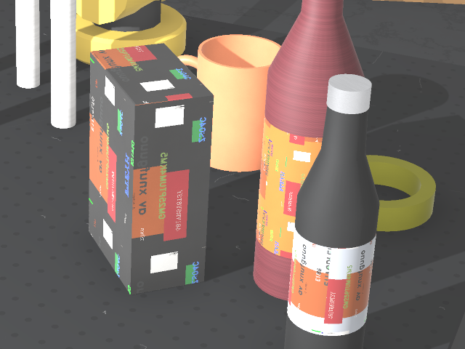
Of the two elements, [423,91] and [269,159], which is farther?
[423,91]

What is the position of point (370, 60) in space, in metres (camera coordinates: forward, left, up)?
(1.617, -0.157, 0.130)

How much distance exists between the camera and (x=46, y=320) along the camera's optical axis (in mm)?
1117

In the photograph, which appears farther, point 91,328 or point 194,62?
point 194,62

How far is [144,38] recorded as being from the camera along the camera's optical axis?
5.081 feet

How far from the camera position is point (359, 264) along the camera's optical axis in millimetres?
1026

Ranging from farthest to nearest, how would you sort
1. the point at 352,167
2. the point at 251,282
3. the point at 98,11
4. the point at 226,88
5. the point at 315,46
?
the point at 98,11
the point at 226,88
the point at 251,282
the point at 315,46
the point at 352,167

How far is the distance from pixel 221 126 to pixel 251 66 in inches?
3.38

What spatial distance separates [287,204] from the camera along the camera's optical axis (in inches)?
44.18

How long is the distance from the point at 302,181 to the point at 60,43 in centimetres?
37.3

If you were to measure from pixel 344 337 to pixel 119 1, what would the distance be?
1.937 feet

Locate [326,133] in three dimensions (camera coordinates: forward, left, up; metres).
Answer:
(0.997, -0.066, 0.029)

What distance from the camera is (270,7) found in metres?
4.045

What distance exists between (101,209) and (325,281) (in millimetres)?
250

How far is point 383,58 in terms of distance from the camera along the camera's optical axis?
1625 millimetres

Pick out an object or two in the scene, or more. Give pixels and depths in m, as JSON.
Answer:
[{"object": "box", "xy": [149, 166], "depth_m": 1.106}, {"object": "mug", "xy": [235, 96], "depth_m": 1.321}]

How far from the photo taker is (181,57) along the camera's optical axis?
136.3cm

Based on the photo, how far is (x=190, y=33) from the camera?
5.444 ft
